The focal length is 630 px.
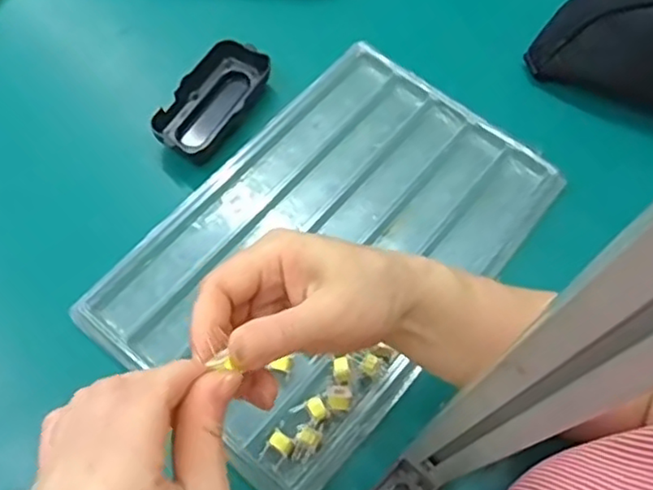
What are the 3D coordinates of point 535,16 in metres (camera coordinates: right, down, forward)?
(0.190, -0.206, 0.590)

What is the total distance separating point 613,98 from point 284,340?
1.228 ft

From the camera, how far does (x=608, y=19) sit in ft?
1.619

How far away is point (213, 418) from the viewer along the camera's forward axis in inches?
9.26

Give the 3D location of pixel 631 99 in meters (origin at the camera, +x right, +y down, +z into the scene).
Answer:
(0.234, -0.111, 0.497)

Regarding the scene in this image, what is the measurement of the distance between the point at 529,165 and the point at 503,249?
0.243 ft

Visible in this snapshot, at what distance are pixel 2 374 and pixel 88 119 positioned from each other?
247 millimetres

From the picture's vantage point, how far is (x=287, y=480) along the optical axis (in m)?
0.386

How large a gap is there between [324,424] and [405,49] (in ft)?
1.223

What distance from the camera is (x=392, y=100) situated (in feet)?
1.751

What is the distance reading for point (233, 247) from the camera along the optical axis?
473 millimetres

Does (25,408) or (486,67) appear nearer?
(25,408)

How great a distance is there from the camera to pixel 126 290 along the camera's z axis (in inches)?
17.58

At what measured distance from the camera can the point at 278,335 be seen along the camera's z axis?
266 millimetres

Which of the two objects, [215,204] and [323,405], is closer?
[323,405]

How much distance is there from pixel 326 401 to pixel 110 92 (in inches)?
15.08

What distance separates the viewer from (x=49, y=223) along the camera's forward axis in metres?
0.591

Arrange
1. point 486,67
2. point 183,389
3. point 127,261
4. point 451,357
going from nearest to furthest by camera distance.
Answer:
point 183,389
point 451,357
point 127,261
point 486,67

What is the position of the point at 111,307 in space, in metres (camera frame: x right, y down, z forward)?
(-0.151, 0.044, 0.439)

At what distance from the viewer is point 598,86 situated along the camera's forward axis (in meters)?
0.509

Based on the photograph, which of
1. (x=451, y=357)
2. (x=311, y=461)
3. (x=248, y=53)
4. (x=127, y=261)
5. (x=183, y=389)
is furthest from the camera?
(x=248, y=53)
